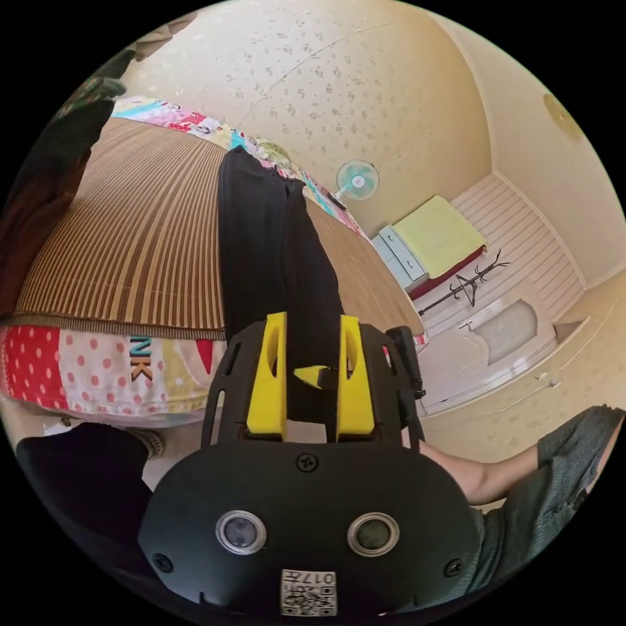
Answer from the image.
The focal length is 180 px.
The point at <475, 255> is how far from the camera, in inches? 92.3 in
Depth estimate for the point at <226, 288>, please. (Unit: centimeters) 31.4 cm
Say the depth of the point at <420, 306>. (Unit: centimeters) 322.2 cm
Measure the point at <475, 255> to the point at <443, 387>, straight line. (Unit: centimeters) 237.3 cm
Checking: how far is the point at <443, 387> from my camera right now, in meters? 2.664 m
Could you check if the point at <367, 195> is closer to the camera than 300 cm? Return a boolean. True
